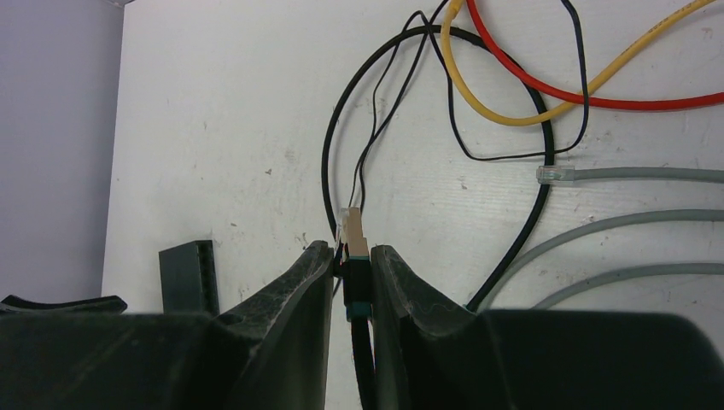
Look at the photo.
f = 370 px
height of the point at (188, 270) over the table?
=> 25mm
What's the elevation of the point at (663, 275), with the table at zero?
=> 0mm
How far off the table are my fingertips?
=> 174mm
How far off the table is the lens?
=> 295mm
